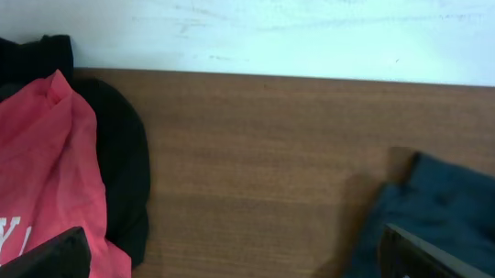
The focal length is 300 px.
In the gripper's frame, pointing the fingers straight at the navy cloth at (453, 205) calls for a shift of 8.0 in to the right and 4.1 in down.
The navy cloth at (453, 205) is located 10.7 in from the end effector's fingertips.
